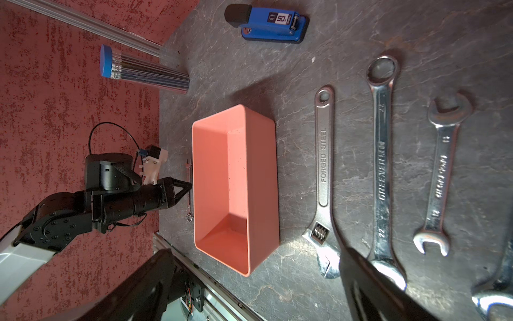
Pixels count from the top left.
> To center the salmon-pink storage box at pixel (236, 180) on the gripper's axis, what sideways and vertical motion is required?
4.1 cm to the left, 13.2 cm down
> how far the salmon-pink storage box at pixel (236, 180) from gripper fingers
30.6 cm
